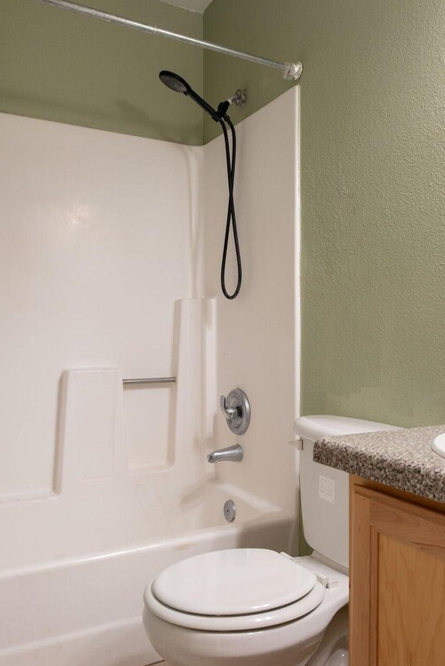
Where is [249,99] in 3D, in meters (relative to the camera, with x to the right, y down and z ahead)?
(0.11, -0.93, 2.29)

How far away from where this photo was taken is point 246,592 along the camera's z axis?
50.0 inches

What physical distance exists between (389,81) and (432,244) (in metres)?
0.51

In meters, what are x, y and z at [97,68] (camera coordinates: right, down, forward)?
(-0.52, -1.11, 2.45)

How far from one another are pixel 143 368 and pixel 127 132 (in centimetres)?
102

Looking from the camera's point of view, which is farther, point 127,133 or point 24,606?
point 127,133

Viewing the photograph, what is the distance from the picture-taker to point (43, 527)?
2193 millimetres

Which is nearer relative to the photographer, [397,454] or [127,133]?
[397,454]

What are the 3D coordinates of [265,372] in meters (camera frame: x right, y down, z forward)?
(0.16, 0.15, 2.17)

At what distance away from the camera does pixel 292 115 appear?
2.01 meters

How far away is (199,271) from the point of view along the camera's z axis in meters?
2.66

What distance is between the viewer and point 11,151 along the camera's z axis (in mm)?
2287

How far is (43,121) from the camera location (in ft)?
7.69

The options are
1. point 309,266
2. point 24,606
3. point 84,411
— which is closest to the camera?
point 24,606

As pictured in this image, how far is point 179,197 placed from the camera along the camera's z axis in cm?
262

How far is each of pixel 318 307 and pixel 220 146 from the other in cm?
100

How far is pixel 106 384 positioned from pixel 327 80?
4.59 ft

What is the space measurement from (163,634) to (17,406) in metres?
1.28

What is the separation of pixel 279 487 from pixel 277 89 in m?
1.45

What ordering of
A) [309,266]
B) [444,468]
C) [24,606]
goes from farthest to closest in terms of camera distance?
1. [309,266]
2. [24,606]
3. [444,468]

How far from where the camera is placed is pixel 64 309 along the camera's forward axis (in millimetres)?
2352

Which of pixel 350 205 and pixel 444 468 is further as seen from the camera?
pixel 350 205

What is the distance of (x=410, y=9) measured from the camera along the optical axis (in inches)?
59.9
